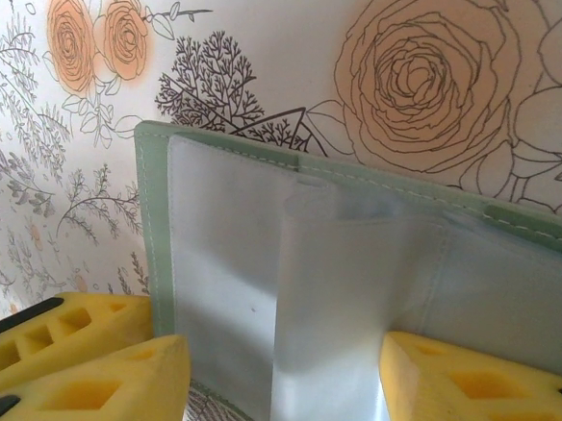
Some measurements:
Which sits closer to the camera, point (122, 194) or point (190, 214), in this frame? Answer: Point (190, 214).
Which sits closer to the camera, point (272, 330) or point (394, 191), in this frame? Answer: Point (394, 191).
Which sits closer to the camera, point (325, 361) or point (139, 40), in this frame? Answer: Point (325, 361).
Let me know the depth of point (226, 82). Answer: 10.7 centimeters from the camera.
